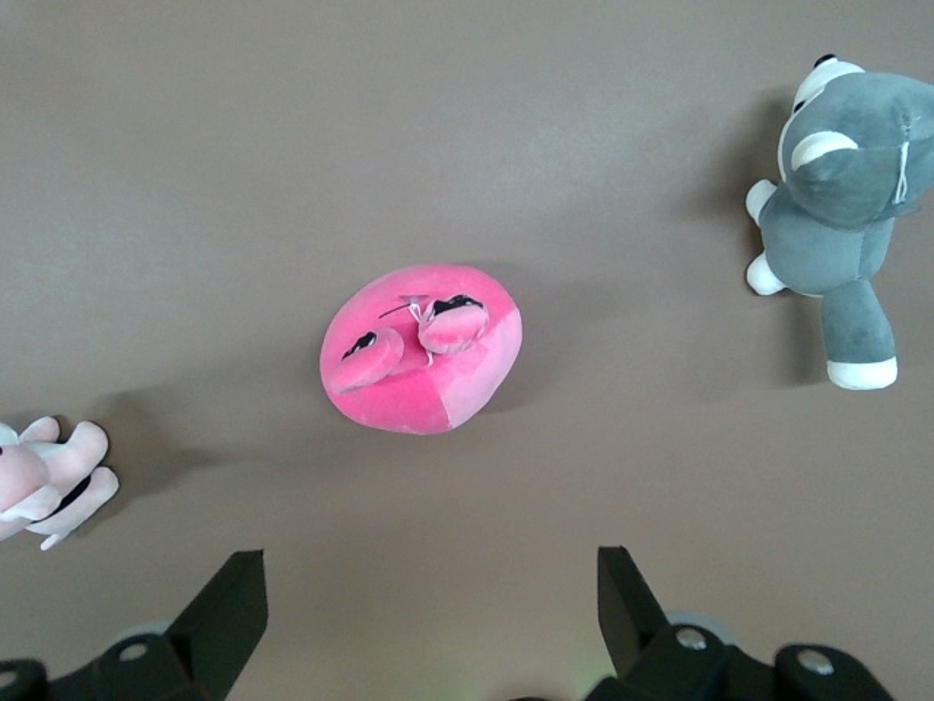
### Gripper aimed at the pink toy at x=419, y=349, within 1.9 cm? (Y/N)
N.

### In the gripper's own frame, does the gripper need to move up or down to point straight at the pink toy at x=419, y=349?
Up.

